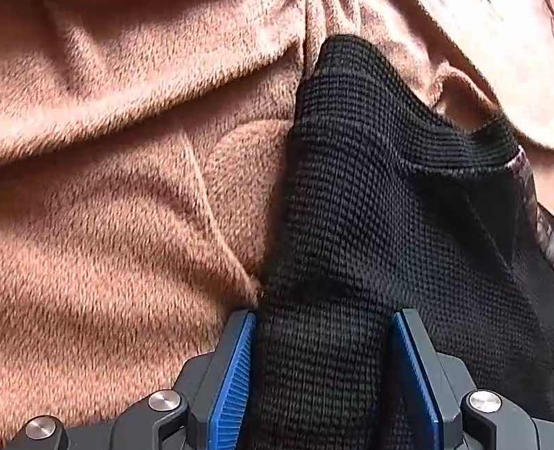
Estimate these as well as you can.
In this picture, how far from the camera is point [318, 349]? Tell me briefly.
The camera is 10.6 cm from point [318, 349].

In this picture, how far from the camera is point [294, 294]? Tell me briefly.
The camera is 11.1 cm from point [294, 294].

In this picture, how far from the camera is point [388, 345]? Tell me briefly.
The camera is 11.3 cm from point [388, 345].

In this picture, how far from the camera is point [128, 231]? Tell me briefly.
The camera is 10.3 cm from point [128, 231].

In this picture, how far from the camera is point [228, 85]? Tell me briefly.
The camera is 12.7 cm from point [228, 85].

